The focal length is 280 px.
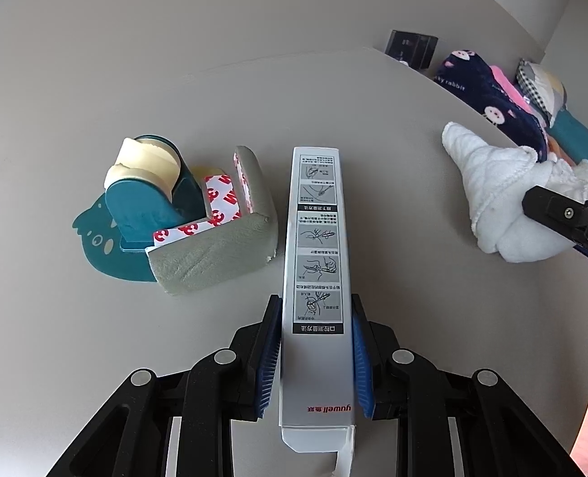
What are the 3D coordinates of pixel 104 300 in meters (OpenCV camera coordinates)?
(-0.100, 0.031, 0.118)

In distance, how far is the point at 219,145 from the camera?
0.188m

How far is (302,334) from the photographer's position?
0.098 m

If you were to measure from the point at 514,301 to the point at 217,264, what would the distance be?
186 millimetres

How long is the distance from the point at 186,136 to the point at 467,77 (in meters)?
0.542

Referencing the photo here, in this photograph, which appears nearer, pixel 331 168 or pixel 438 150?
pixel 331 168

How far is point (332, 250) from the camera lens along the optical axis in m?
0.117

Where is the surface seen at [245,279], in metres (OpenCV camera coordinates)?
(-0.024, 0.020, 0.135)

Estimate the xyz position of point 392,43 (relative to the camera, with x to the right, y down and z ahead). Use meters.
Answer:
(0.166, -0.349, 0.383)

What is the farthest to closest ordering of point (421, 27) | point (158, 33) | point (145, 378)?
point (421, 27) → point (158, 33) → point (145, 378)

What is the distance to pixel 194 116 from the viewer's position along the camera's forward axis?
0.206 meters

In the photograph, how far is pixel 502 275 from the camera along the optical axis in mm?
153

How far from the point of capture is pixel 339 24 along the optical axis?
12.07 inches

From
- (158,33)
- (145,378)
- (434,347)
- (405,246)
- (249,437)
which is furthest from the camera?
(158,33)

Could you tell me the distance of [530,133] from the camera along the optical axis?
0.364 meters

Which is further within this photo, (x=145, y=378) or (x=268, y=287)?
(x=268, y=287)

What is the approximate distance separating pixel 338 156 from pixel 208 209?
0.247ft

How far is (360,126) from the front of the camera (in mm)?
222

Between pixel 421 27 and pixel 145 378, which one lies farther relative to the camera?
pixel 421 27

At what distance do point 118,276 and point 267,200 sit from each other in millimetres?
90

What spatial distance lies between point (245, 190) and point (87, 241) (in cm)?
10.4

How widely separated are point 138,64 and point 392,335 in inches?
12.00

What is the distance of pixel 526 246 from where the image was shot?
11.3 centimetres
